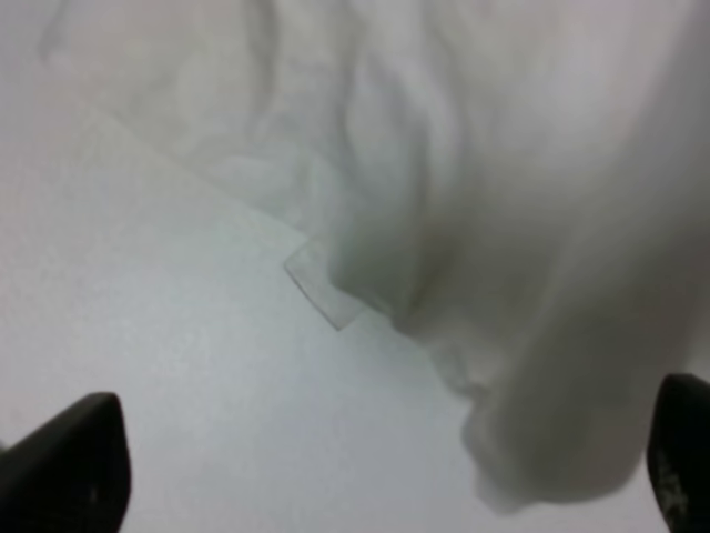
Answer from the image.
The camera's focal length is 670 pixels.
<question>i need the depth for the spot at pixel (621, 410)</question>
<answer>Around 8.2 inches.</answer>
<question>Need depth of the spot at pixel (292, 239) from the camera.</question>
<answer>Around 8.4 inches.</answer>
<question>Is the spot at pixel (184, 471) or the spot at pixel (574, 32) the nearer one?</question>
<answer>The spot at pixel (574, 32).</answer>
<question>How far apart are the spot at pixel (184, 471) and the spot at pixel (621, 410) in real space, point to point?</question>
<answer>Around 5.6 inches.</answer>
<question>What is the Euclidean distance between the spot at pixel (574, 32) and the spot at pixel (292, 239)?</question>
<answer>Around 4.1 inches.</answer>
<question>In this photo, does the spot at pixel (397, 142) lie less than 17 inches from the point the shot was taken from? Answer yes or no.</question>
<answer>Yes.</answer>
<question>How far back from the lens is the spot at pixel (100, 184)?</question>
<answer>Around 8.5 inches.</answer>
